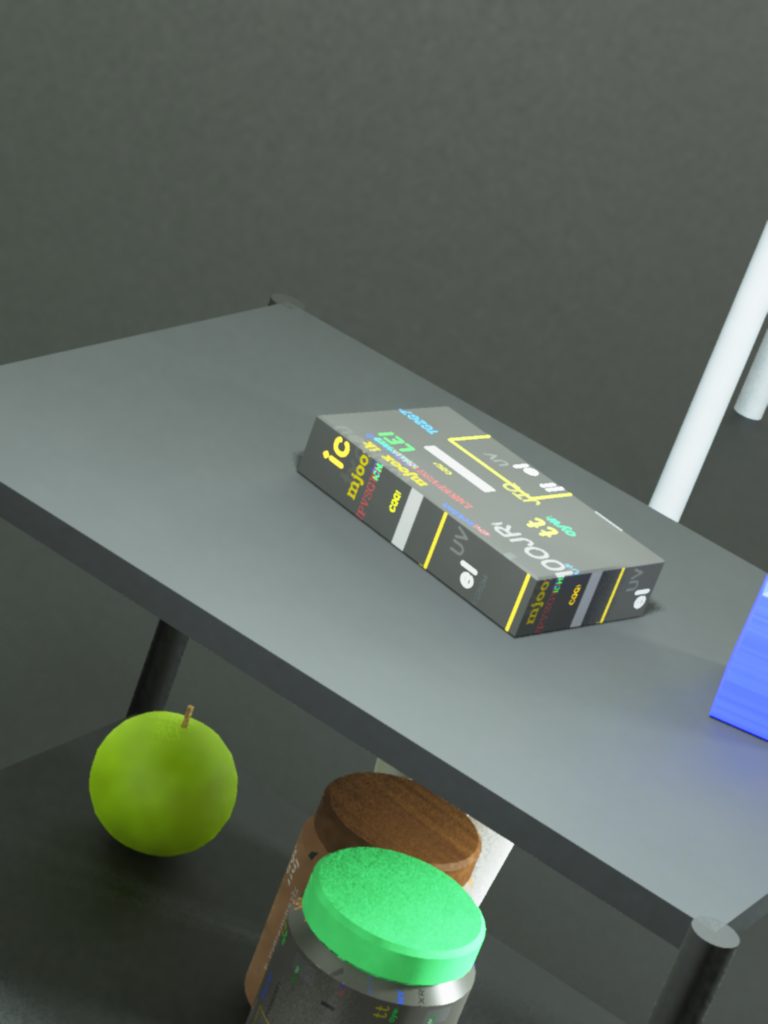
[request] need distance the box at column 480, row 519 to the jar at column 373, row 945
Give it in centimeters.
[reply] 15.8cm
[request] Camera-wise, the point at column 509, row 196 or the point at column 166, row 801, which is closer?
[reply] the point at column 166, row 801
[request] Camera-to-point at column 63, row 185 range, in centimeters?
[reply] 258.0cm
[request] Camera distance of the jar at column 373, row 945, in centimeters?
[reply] 94.2cm
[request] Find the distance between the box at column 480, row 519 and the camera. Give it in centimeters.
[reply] 99.5cm
